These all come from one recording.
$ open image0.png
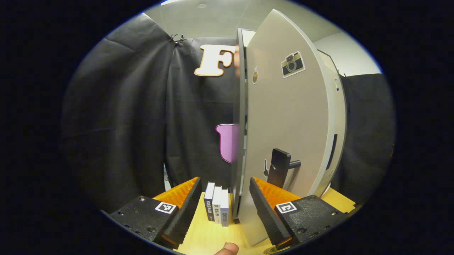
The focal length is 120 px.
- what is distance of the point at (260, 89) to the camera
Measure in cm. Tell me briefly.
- Close to 23.3 cm.
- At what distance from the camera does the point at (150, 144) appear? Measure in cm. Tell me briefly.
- Depth: 44.8 cm.
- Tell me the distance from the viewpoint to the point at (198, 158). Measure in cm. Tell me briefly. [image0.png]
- Around 67.0 cm.
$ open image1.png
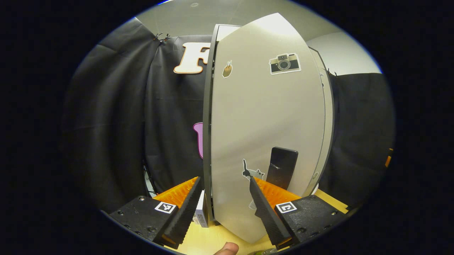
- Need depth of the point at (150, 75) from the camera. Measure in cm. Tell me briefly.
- 49.9 cm.
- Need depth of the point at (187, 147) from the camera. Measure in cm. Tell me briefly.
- Roughly 64.0 cm from the viewpoint.
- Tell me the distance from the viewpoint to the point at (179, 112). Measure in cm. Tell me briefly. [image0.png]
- The depth is 61.3 cm.
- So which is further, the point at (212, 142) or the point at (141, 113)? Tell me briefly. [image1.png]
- The point at (141, 113).
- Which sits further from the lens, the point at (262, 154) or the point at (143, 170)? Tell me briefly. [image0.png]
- I'd go with the point at (143, 170).
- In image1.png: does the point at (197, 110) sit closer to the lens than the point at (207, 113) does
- No.
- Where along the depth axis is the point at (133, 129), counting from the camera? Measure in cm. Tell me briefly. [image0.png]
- The depth is 34.2 cm.
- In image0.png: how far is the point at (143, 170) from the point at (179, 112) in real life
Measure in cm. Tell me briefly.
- Looks like 41.2 cm.
